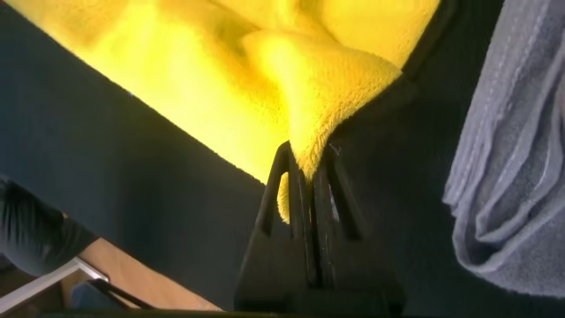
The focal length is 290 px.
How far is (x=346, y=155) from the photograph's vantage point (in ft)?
0.668

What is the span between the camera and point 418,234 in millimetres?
197

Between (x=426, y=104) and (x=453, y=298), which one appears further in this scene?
(x=453, y=298)

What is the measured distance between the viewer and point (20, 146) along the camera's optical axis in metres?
0.398

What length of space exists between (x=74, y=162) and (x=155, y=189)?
0.451 feet

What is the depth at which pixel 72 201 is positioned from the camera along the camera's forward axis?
381 millimetres

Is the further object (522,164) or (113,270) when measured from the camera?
(113,270)

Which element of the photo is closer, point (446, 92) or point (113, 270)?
point (446, 92)

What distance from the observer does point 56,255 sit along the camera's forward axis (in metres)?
0.990

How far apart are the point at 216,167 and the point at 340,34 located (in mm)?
153

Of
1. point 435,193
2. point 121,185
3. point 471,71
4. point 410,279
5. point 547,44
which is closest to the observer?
point 547,44

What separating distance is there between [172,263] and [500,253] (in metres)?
0.305

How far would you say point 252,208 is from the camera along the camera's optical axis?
0.828 ft

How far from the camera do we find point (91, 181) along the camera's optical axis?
0.349 m

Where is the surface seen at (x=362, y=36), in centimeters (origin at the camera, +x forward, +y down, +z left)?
(16.1, -7.1, -4.6)

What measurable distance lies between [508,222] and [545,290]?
0.035 m

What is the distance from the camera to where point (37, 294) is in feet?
5.897

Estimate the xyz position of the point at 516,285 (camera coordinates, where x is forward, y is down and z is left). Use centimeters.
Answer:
(13.1, 5.7, -10.9)

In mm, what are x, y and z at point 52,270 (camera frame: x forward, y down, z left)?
(1003, 383, 807)

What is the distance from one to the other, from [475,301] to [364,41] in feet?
0.611

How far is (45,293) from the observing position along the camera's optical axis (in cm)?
197.0

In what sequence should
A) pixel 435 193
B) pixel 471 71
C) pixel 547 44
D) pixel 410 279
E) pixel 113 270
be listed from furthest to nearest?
pixel 113 270
pixel 410 279
pixel 435 193
pixel 471 71
pixel 547 44
